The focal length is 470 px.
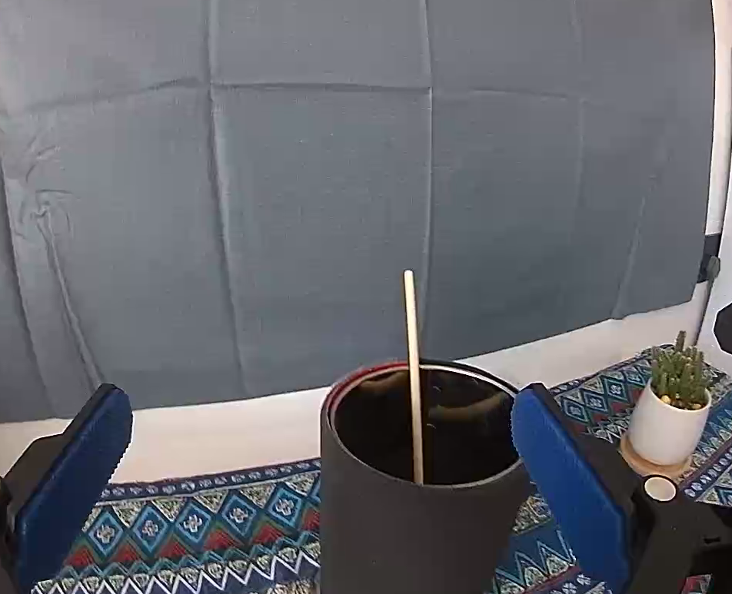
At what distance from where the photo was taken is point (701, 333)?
2.562 feet

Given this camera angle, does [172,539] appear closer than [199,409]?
Yes

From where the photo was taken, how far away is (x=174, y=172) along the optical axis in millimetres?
366

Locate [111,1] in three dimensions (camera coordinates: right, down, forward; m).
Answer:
(-0.206, -0.242, 0.293)

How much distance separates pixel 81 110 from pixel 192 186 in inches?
4.70

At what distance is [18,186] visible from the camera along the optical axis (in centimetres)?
32.0

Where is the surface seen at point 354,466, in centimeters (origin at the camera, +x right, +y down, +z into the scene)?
(-0.3, 6.8, 18.3)

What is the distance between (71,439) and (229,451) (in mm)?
430

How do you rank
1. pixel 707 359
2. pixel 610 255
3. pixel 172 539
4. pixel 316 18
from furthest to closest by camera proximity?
pixel 707 359 → pixel 610 255 → pixel 316 18 → pixel 172 539

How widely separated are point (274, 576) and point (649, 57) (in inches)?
28.78

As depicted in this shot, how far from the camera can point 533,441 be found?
0.342ft

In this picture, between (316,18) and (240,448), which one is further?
(240,448)

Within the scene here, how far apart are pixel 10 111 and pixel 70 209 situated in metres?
0.106

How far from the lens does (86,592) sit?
0.241 metres

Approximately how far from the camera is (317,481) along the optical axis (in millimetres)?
379

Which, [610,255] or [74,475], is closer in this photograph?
[74,475]

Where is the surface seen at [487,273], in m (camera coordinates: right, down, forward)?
(0.137, -0.024, 0.523)

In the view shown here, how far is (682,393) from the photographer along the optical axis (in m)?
0.360

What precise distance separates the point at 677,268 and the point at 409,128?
569mm

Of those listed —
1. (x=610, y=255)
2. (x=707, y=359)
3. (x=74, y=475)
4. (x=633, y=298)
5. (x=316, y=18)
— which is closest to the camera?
(x=74, y=475)

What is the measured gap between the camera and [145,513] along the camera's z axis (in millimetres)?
320

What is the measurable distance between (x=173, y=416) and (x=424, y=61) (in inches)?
17.10

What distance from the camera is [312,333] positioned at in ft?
1.556
